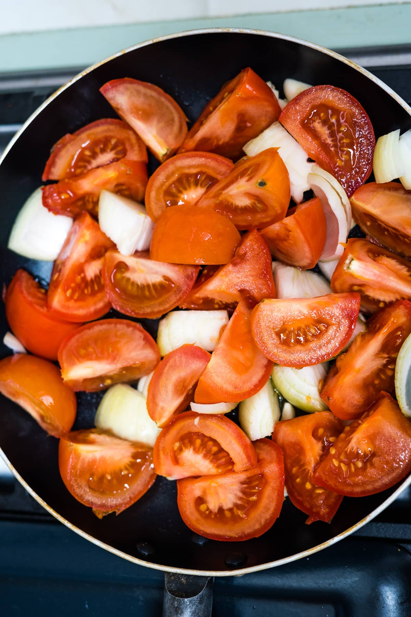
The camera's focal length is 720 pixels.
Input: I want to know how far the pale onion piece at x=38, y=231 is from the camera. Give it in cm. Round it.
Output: 39 cm
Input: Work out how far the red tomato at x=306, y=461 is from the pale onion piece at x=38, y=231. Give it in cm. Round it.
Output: 19 cm
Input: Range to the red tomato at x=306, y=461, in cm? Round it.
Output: 36 cm
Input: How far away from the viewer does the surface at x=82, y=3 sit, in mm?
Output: 400 mm
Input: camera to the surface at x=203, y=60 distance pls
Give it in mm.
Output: 375 mm
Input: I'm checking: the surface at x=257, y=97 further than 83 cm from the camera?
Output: no
